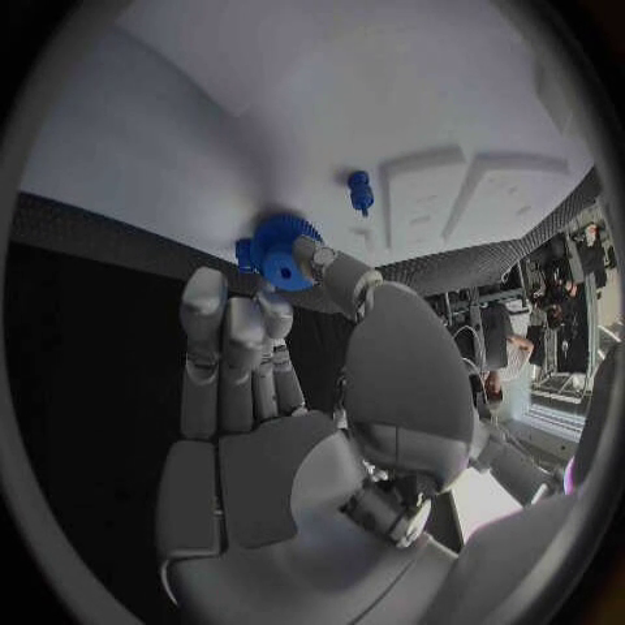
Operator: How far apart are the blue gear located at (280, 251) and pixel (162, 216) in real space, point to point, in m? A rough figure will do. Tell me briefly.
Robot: The blue gear located at (280, 251) and pixel (162, 216) are 0.09m apart.
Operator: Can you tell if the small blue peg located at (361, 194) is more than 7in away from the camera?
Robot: no
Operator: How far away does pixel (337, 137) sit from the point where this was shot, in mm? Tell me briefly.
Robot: Measured from the camera, pixel (337, 137) is 68mm away.
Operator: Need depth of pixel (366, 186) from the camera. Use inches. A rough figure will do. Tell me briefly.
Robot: The distance from the camera to pixel (366, 186) is 3in.
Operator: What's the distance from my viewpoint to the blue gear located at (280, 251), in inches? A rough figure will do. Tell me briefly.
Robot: The range from the camera to the blue gear located at (280, 251) is 5in.
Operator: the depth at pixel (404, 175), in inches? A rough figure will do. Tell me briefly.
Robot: From the viewpoint of this photo, pixel (404, 175) is 3in away.
